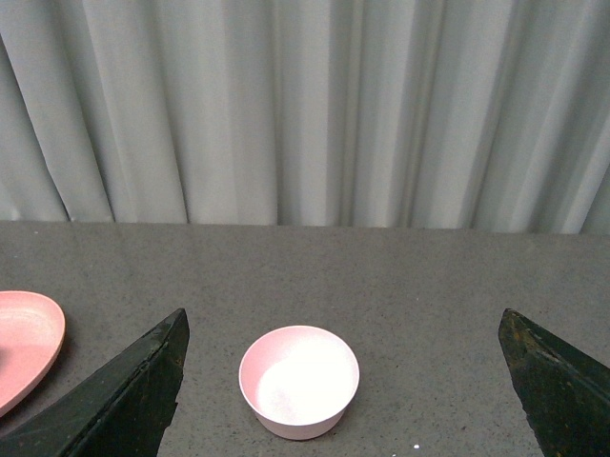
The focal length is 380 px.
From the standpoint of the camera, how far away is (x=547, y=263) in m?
0.629

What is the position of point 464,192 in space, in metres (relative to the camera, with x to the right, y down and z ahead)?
(0.297, -0.075, 0.707)

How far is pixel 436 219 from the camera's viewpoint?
0.748 m

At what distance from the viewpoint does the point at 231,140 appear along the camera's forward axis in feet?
2.074

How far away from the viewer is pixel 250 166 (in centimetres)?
66.1

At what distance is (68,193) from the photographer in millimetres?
694

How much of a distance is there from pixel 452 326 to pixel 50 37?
71.1 centimetres

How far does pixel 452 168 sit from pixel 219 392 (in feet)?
1.769

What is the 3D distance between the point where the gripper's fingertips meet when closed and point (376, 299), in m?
0.460

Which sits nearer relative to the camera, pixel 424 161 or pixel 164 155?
pixel 164 155

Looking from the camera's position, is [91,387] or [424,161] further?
[424,161]

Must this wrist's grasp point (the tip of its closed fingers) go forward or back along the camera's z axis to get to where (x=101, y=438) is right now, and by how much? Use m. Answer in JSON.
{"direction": "back", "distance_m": 0.036}

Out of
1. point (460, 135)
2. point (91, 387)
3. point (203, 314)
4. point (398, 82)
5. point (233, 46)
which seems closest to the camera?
point (91, 387)

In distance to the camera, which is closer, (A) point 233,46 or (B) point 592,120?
(A) point 233,46

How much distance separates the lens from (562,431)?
0.257 ft

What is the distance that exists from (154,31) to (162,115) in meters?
0.123

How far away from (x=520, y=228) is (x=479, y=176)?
14.0 centimetres

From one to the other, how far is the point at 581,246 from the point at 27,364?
86.4 centimetres

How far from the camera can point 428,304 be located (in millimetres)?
537

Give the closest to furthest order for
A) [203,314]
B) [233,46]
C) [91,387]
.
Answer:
1. [91,387]
2. [203,314]
3. [233,46]

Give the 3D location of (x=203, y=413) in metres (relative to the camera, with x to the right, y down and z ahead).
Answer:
(-0.106, 0.188, 0.392)

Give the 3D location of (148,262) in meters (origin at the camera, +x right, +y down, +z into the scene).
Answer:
(-0.259, 0.048, 0.622)

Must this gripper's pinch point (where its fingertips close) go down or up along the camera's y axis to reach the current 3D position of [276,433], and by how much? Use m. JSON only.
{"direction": "down", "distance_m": 0.171}

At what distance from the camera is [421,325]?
1.646 feet

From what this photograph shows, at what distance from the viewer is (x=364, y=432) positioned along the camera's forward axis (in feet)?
1.228

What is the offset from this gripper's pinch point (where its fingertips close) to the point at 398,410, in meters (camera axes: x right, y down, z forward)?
(0.090, 0.164, 0.294)
